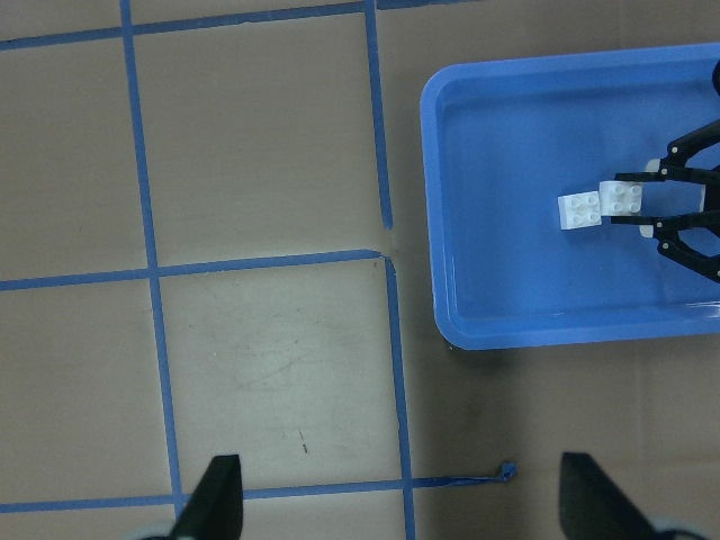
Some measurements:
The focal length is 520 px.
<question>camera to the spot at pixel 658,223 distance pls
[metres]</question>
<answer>0.455</answer>
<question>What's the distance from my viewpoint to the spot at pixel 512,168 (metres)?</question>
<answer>0.514</answer>
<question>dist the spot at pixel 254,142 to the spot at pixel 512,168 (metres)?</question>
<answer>0.257</answer>
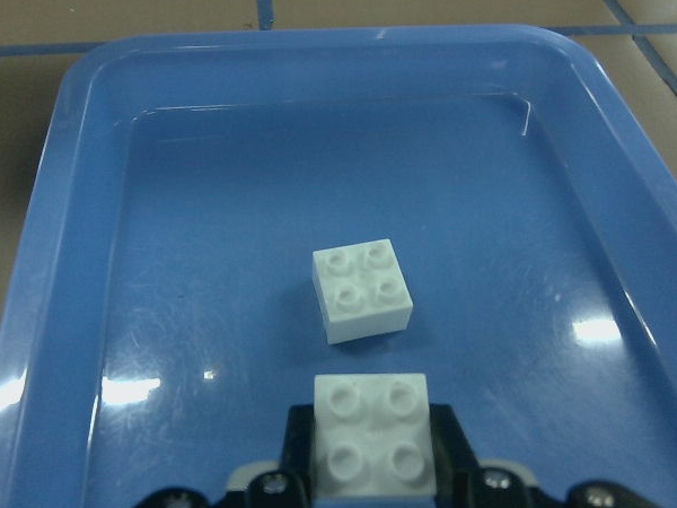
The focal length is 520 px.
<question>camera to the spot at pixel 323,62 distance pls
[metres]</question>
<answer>0.271</answer>
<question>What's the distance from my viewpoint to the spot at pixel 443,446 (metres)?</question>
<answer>0.134</answer>
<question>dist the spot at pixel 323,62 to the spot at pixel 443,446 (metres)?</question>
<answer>0.205</answer>
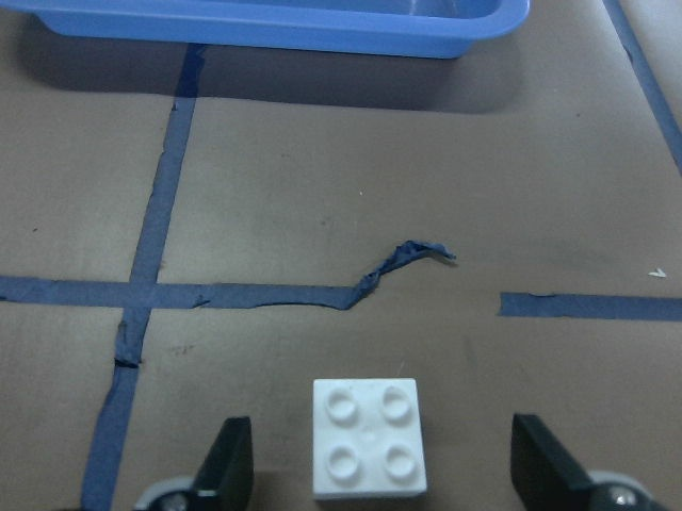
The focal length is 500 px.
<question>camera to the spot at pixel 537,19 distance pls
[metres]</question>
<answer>0.287</answer>
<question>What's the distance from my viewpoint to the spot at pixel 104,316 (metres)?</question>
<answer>0.177</answer>
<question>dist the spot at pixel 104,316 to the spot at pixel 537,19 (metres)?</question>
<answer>0.277</answer>
